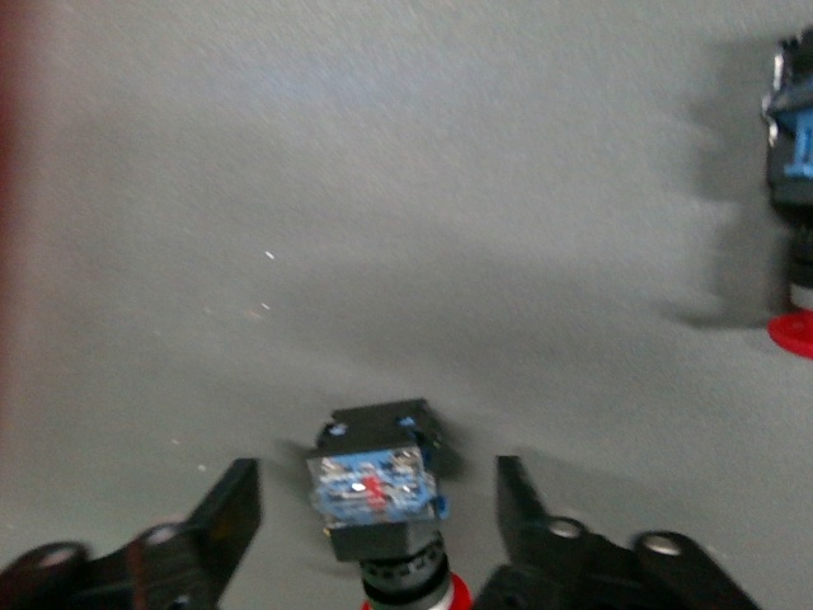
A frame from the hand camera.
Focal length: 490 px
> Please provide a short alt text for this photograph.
Two black and blue switch components with red ends lie on a plain surface, one of them between a pair of black gripper fingers.
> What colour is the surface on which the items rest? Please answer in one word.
Grey
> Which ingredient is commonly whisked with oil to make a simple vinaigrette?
Vinegar
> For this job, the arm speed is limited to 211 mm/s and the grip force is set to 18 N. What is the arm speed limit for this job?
211 mm/s
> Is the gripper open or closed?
The gripper is open, with its two fingers spread apart.
